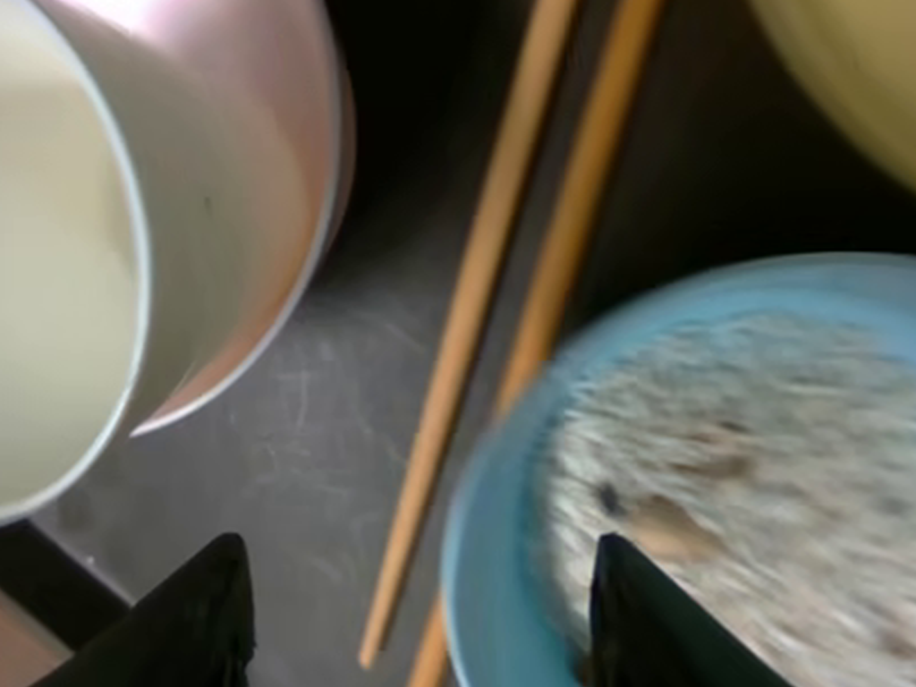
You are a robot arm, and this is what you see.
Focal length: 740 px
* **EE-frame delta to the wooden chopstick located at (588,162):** 3.7 cm to the right; 3.9 cm up; 8.4 cm forward.
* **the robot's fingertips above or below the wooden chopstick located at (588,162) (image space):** Below.
